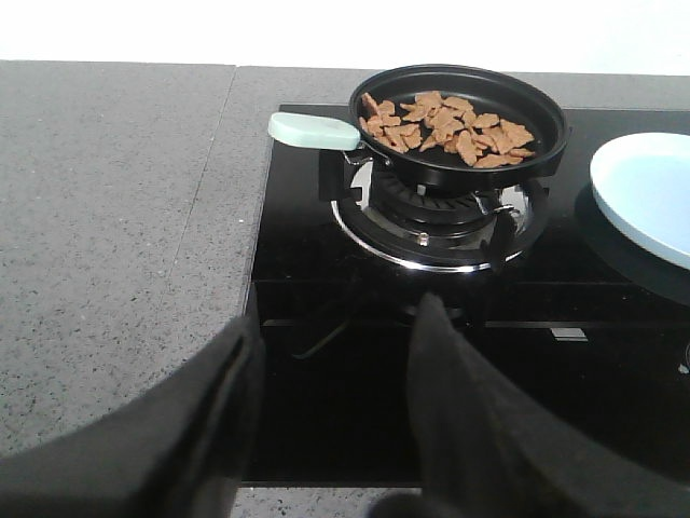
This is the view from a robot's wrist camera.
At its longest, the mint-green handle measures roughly 0.059 m.
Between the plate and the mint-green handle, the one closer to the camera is the mint-green handle.
